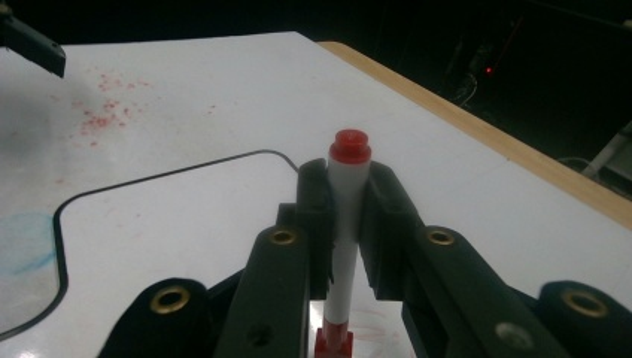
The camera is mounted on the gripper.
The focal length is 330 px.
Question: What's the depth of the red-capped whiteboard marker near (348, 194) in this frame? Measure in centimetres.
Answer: 9.1 centimetres.

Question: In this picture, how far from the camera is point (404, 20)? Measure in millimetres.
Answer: 1376 millimetres.

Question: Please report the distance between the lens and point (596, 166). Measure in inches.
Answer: 50.4 inches.

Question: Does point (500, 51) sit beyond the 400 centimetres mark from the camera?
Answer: No.

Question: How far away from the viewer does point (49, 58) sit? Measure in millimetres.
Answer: 233 millimetres.

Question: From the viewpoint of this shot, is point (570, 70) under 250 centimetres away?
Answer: Yes.

